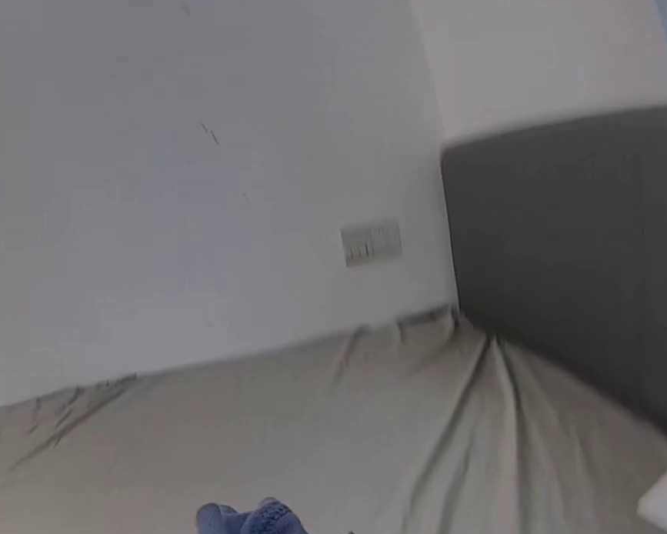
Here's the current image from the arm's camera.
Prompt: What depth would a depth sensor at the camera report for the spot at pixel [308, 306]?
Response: The spot at pixel [308, 306] appears at a camera distance of 1.299 m.

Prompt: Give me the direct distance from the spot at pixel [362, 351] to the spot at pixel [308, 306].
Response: Straight-line distance, the spot at pixel [362, 351] to the spot at pixel [308, 306]: 0.240 m.

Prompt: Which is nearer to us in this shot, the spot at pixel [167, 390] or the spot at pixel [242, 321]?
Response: Comparing the spot at pixel [167, 390] and the spot at pixel [242, 321], the smaller distance from the camera belongs to the spot at pixel [167, 390].

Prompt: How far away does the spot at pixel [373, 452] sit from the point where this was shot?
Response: The distance between the lens and the spot at pixel [373, 452] is 0.679 m.

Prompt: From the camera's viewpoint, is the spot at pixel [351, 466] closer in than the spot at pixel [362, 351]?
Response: yes

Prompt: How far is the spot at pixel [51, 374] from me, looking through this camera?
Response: In this image, the depth of the spot at pixel [51, 374] is roughly 1.140 m.

